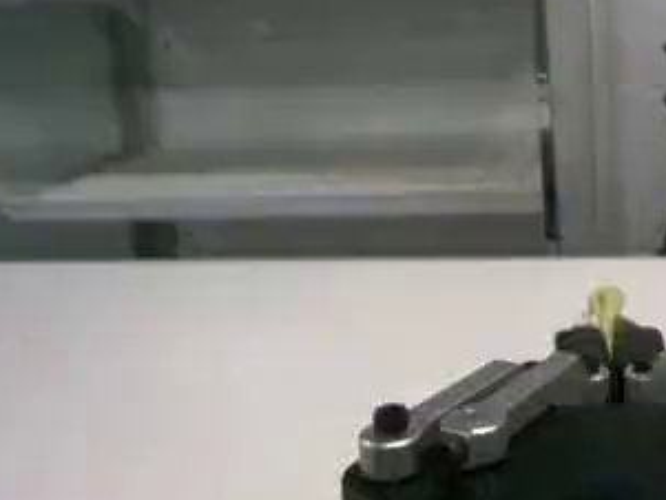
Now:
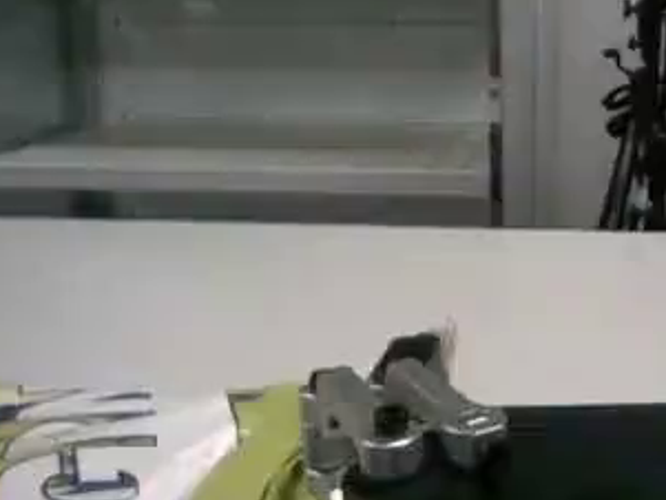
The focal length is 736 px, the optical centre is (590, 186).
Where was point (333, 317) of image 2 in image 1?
[343, 382]
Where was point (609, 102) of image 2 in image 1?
out of view
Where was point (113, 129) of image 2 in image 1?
[169, 154]
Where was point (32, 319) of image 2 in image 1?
[9, 391]
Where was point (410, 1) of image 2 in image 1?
[457, 4]
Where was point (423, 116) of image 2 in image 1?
[477, 125]
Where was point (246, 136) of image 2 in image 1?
[296, 155]
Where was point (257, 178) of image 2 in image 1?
[303, 200]
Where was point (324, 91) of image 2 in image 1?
[374, 104]
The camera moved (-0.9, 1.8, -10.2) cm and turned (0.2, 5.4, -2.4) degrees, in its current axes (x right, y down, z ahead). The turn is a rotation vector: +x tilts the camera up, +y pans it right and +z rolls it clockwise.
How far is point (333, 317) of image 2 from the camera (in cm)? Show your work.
In image 1: (343, 382)
Lens distortion: small
Corrected for the turn = (343, 382) rotated by (-0.2, -5.4, 2.4) degrees = (254, 380)
Shift in x = 254 - 333 = -79 px
Pixels from centre = 254 - 590 = -336 px
Depth = (focal length * move right - pixels from centre * move ahead) / shift = (736 * (-0.9) - (-336) * (-10.2)) / (-79) = (-662.4 - 3427.2) / (-79) = -4089.6 / (-79) = 51.8 cm
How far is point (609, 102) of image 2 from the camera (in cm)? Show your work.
In image 1: out of view, so can't triangulate
Estimated depth ≈ 141.6 cm
